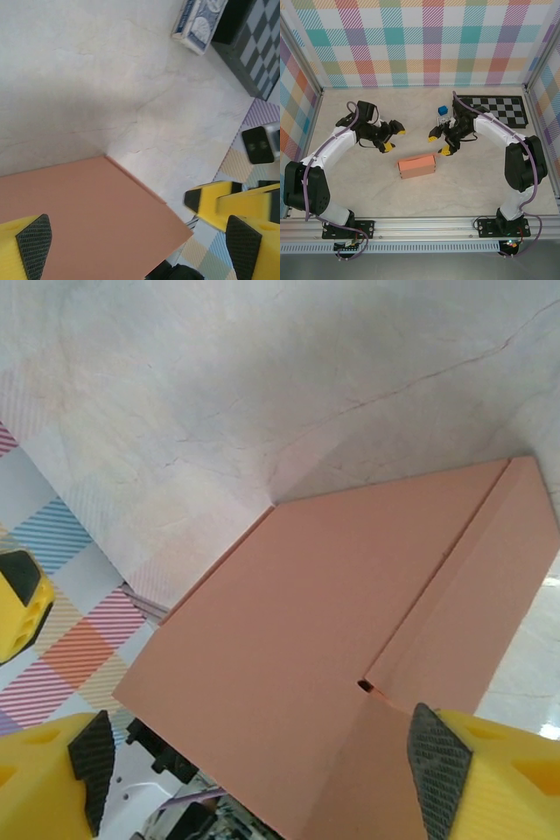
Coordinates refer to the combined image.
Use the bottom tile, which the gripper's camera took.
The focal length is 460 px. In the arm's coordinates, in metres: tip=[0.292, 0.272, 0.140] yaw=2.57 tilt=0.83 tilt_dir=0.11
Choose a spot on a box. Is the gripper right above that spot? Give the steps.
Box: pixel (353, 630)
Going straight down, the gripper lands at: (513, 419)
Gap right in the picture ≈ -0.004 m
Gap up in the picture ≈ -0.030 m
Picture right, in the arm's axes = (cos(yaw), sin(yaw)) = (cos(2.57), sin(2.57)) = (-0.841, 0.541)
Picture up, in the arm's axes = (-sin(yaw), cos(yaw)) = (-0.541, -0.841)
Move = gap right × picture right + gap up × picture up = -0.004 × (-0.841, 0.541) + (-0.030) × (-0.541, -0.841) = (0.020, 0.023) m
Target = tip + move = (0.292, 0.272) + (0.020, 0.023) = (0.312, 0.295) m
Length of the move = √(0.020² + 0.023²) = 0.030 m
Lined up (within 0.02 m)? 0.030 ≥ 0.02, so no
